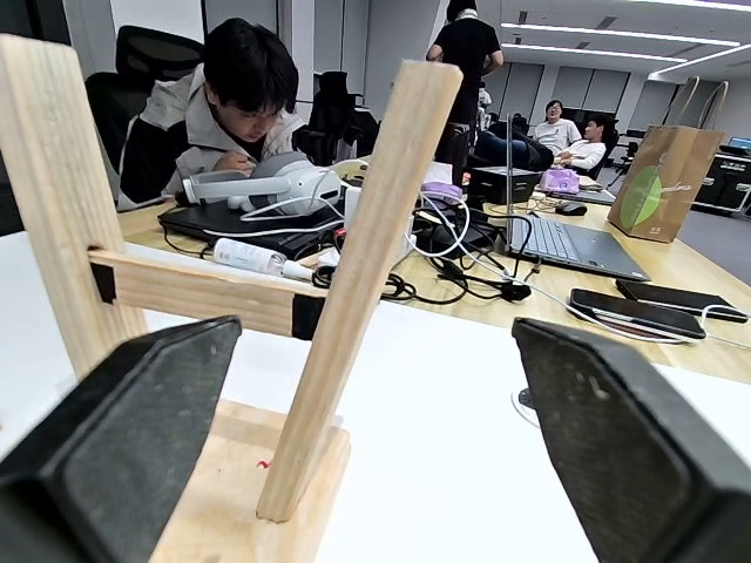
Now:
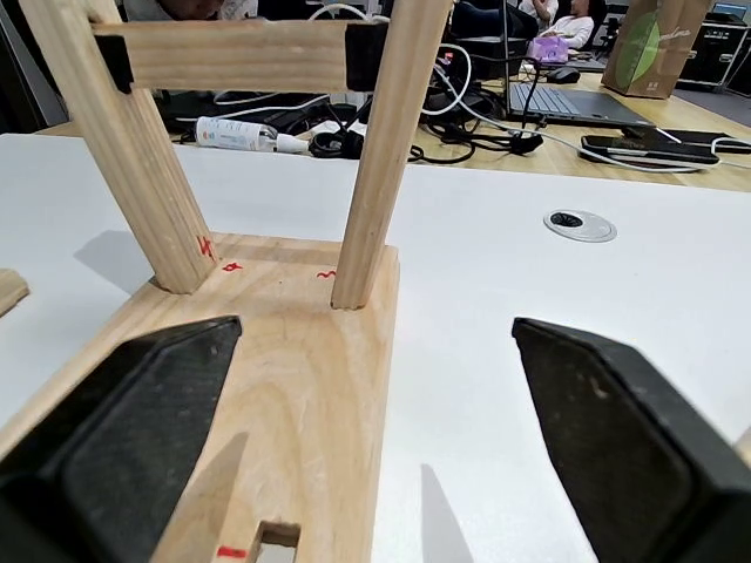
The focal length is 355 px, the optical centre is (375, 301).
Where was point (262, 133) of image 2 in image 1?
[273, 257]
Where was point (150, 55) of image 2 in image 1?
[133, 284]
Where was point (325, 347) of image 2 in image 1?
out of view
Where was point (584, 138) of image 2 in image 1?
[573, 293]
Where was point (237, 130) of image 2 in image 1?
[250, 255]
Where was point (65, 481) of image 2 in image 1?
on the gripper
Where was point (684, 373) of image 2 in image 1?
out of view
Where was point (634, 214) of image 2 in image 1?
hidden
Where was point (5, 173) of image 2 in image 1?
[31, 271]
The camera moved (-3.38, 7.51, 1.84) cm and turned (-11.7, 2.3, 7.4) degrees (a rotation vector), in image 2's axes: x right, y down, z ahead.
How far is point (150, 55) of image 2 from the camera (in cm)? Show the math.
In image 1: (133, 284)
Lens distortion: small
Corrected for the turn = (133, 284) rotated by (11.7, -2.3, -7.4) degrees = (101, 243)
Shift in y = 243 − 55 = 188 px
Pixels from centre = 243 − 301 = -58 px
Depth = (focal length × move down − pixels from centre × move ahead) ÷ shift = (355 × 7.51 − (-58) × 1.84) ÷ 188 = (2666.05 − (-106.72)) ÷ 188 = 2772.77 ÷ 188 = 14.7 cm
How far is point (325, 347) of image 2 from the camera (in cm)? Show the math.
In image 1: out of view, so can't triangulate
Depth by eye ≈ 16.3 cm
